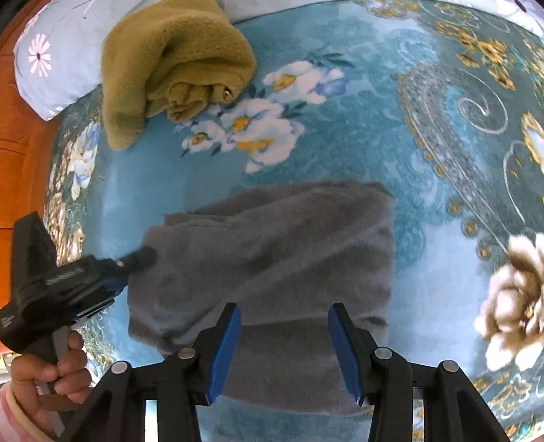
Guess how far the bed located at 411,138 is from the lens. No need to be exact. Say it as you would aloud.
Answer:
Nineteen centimetres
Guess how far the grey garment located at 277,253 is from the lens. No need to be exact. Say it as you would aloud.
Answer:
Eighteen centimetres
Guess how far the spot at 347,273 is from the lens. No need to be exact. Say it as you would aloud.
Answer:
Seventeen centimetres
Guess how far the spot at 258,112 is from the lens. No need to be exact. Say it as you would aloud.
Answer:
Twenty-six centimetres
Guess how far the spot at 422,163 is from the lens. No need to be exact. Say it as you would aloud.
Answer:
Nineteen centimetres
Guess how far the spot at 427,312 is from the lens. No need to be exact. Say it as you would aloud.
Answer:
Seventeen centimetres
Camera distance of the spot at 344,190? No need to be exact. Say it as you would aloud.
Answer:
Eighteen centimetres
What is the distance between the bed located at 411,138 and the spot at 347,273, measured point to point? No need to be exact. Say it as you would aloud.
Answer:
Fifteen centimetres
